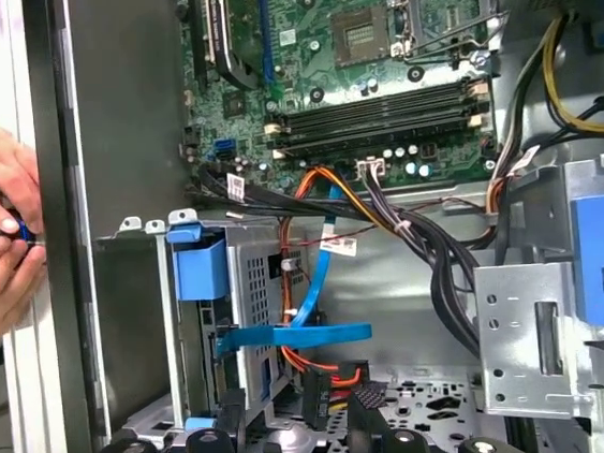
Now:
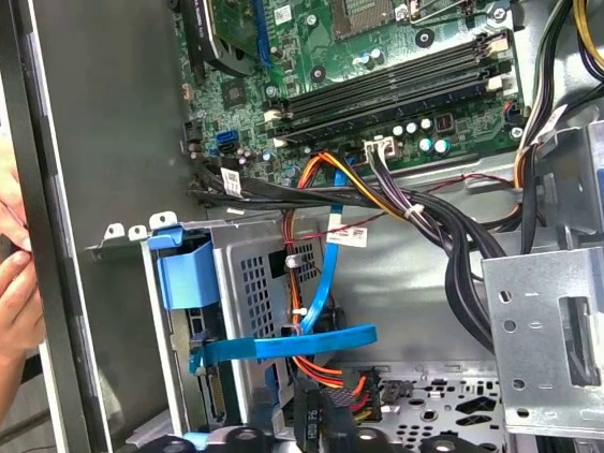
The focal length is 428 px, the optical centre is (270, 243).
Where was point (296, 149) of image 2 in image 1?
[291, 162]
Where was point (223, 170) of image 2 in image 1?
[229, 175]
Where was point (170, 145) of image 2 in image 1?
[169, 147]
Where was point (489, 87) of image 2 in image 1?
[471, 123]
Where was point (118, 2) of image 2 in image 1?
[134, 7]
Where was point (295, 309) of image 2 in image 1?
[286, 310]
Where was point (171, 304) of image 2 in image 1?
[183, 295]
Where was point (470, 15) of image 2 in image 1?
[456, 59]
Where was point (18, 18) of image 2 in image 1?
[52, 14]
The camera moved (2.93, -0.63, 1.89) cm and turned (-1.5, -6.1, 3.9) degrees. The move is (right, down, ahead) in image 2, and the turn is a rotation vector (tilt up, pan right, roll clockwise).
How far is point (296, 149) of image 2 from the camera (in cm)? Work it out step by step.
Same point in image 1: (291, 162)
Lens distortion: small
Without the rotation = (291, 162) rotated by (1.5, 6.1, -3.9) degrees = (331, 147)
Shift in x = 331 − 296 = 35 px
Pixels from centre = 331 − 270 = 61 px
Depth = (focal length × move right − pixels from centre × move ahead) / shift = (428 × 2.93 − 61 × 1.89) / 35 = (1254.04 − 115.29) / 35 = 1138.75 / 35 = 32.5 cm
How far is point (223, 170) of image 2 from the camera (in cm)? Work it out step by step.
Same point in image 1: (229, 175)
Lens distortion: small
Without the rotation = (229, 175) rotated by (1.5, 6.1, -3.9) degrees = (270, 165)
Shift in x = 270 − 223 = 47 px
Pixels from centre = 270 − 270 = 0 px
Depth = (focal length × move right − pixels from centre × move ahead) / shift = (428 × 2.93 − 0 × 1.89) / 47 = (1254.04 − 0) / 47 = 1254.04 / 47 = 26.7 cm
